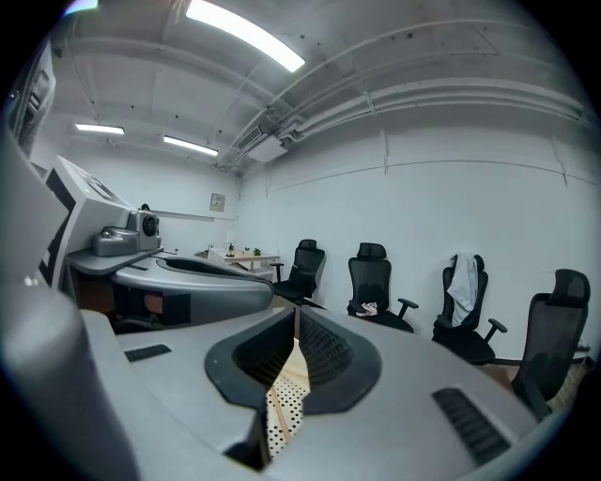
[INFO] range to the surface at (267,109) (metres): 1.5
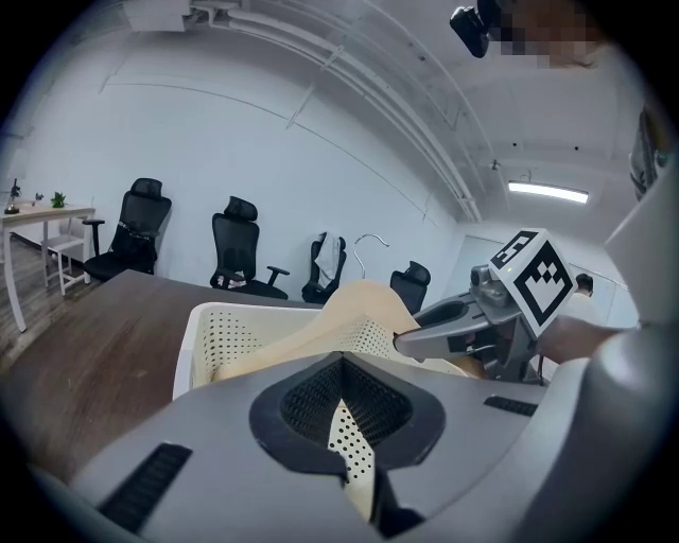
[INFO] range to the surface at (282,187) (metres): 1.5
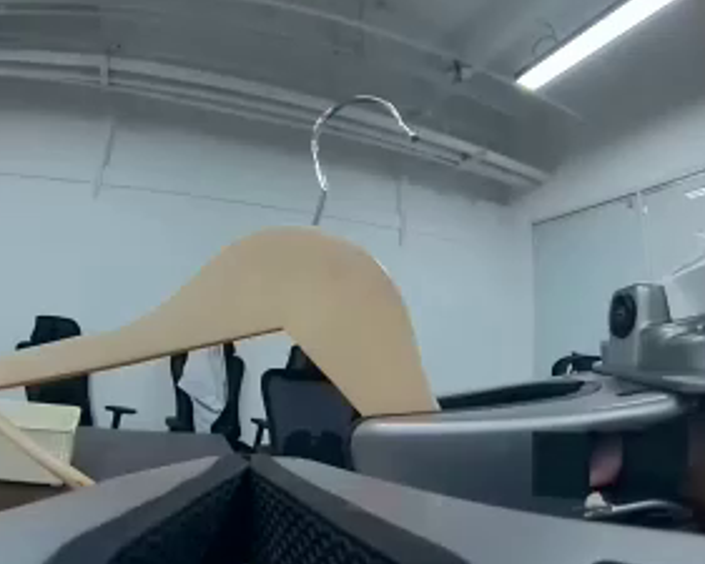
[INFO] range to the surface at (360,164) (metres): 3.3
